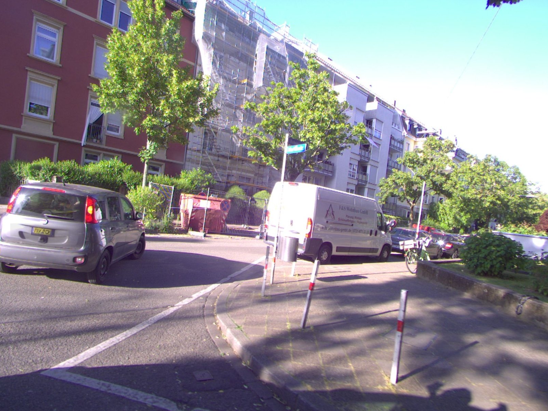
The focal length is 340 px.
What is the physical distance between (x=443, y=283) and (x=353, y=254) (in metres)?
3.66

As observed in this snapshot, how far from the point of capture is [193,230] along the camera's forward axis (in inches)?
627

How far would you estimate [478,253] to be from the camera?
9727 millimetres

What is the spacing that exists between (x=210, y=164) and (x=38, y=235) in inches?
905

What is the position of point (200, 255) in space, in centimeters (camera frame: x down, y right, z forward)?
(141, -218, 989)

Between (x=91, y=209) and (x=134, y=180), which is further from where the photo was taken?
(x=134, y=180)

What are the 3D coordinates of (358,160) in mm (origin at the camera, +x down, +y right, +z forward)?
(-5091, 9902, 39895)

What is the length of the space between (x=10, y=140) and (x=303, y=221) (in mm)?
17926

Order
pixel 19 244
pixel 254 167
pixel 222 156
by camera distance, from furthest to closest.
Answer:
pixel 254 167 → pixel 222 156 → pixel 19 244

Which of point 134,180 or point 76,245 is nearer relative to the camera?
point 76,245

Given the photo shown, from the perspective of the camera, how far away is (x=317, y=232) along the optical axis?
34.5ft

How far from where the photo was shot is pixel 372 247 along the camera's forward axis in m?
12.9

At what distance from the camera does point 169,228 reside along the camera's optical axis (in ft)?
47.4

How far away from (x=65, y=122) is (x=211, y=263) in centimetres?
1700

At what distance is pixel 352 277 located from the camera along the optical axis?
8.88 m

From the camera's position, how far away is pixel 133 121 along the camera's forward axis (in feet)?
48.4

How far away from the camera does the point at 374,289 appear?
25.2 ft

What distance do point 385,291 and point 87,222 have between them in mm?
6077

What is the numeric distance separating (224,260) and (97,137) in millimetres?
21202

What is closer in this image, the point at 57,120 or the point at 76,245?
the point at 76,245

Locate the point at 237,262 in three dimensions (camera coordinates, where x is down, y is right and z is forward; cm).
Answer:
(157, -105, 960)

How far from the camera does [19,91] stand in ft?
61.5

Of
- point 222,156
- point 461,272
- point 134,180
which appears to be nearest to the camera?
point 461,272
